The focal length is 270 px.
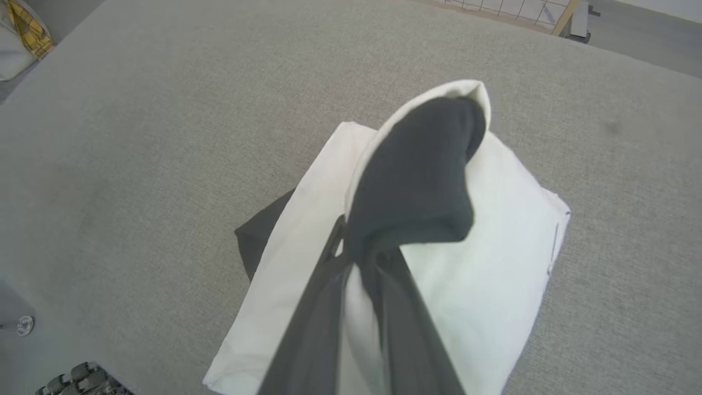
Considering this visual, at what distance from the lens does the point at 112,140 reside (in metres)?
0.281

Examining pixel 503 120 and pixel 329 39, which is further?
pixel 329 39

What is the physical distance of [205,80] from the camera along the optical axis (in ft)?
0.970

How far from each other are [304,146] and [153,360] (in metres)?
0.207

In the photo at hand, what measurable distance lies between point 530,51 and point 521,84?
4.9 centimetres

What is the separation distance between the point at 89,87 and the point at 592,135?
21.77 inches

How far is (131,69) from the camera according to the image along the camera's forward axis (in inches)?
12.76

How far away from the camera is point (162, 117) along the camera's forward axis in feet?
0.928

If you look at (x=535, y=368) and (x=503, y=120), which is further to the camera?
(x=503, y=120)

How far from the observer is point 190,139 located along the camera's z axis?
26.6 cm

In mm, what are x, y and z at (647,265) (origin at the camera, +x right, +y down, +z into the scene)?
(217, 49, 185)

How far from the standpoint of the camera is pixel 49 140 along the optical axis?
29.9 centimetres

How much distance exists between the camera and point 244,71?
0.293 m

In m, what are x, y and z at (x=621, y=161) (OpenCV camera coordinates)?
(0.227, -0.030, 0.216)

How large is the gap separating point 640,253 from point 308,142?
0.274 meters

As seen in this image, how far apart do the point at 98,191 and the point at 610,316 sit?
17.41 inches

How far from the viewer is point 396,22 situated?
0.300m

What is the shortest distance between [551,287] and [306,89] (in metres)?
0.268

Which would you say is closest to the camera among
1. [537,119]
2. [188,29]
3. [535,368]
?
[535,368]

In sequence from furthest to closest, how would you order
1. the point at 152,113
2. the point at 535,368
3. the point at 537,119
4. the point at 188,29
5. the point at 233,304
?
the point at 188,29, the point at 152,113, the point at 537,119, the point at 233,304, the point at 535,368

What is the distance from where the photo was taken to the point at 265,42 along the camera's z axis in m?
0.309

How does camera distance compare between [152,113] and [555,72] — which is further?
[152,113]

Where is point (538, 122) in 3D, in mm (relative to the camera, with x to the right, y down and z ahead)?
(167, -66, 234)
